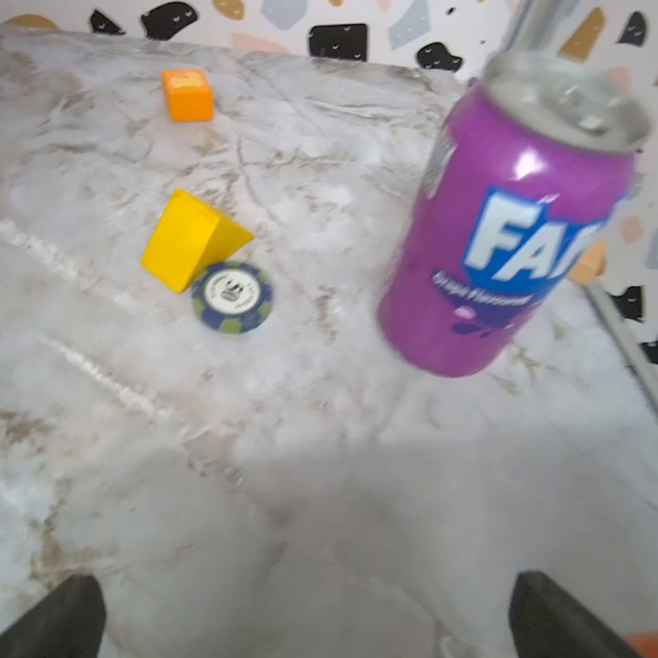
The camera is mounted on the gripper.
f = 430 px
(1) How wide does the blue poker chip measure (centimeters)? Just the number.
Solution: 3.9
(2) Quick check: width of the purple can (centimeters)? Just the number.
Solution: 5.9
(3) Which object, the lid @ x=556, y=97 or the blue poker chip, has more distance to the camera?
Solution: blue poker chip
(4) Which is closest to the camera between the purple can and the yellow block @ x=196, y=240?
Solution: purple can
